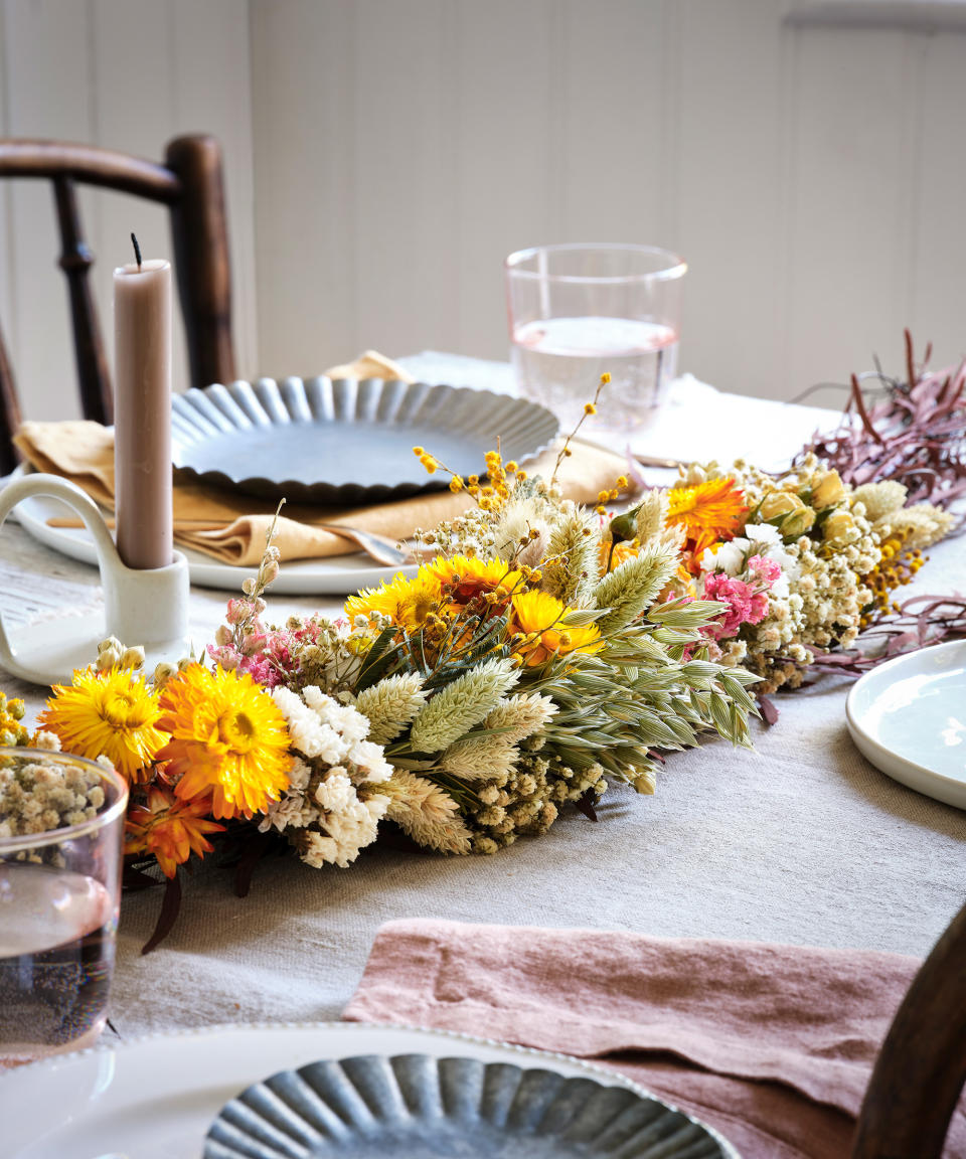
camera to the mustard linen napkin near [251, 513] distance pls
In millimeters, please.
1021

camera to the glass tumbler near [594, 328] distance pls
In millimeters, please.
1189

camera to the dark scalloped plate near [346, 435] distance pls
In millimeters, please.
1123

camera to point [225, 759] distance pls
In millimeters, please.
696

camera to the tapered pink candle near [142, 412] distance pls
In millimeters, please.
815

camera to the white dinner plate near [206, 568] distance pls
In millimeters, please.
970

